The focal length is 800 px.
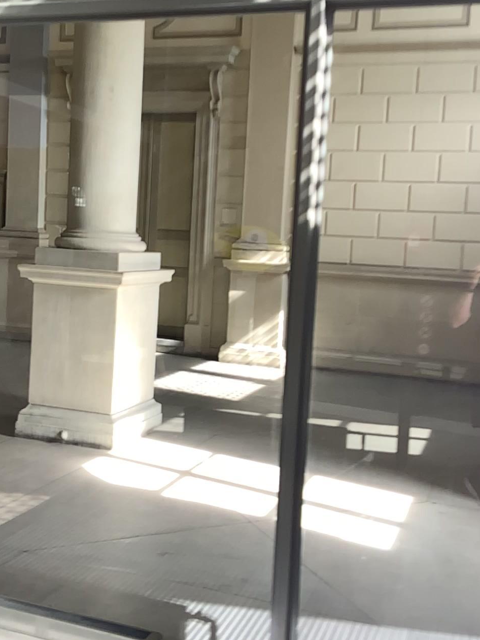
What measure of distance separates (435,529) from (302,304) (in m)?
2.75

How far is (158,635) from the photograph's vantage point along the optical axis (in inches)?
127

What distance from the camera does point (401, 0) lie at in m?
2.20

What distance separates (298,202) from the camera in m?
2.30

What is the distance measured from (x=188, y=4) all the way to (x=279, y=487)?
1.54 metres

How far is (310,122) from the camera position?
227cm

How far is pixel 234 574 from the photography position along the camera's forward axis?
3.90m

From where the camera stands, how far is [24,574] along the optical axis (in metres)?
3.75

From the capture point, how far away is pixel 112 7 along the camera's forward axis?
2.49 meters

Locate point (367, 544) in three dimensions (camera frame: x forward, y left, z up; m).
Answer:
(4.36, -0.68, -1.20)

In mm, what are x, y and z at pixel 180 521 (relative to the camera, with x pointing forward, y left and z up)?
(4556, 331, -1126)

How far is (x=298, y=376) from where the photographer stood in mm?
2346

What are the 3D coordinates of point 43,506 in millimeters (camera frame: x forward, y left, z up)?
(4671, 1126, -1068)

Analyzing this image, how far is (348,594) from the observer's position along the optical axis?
3.77m
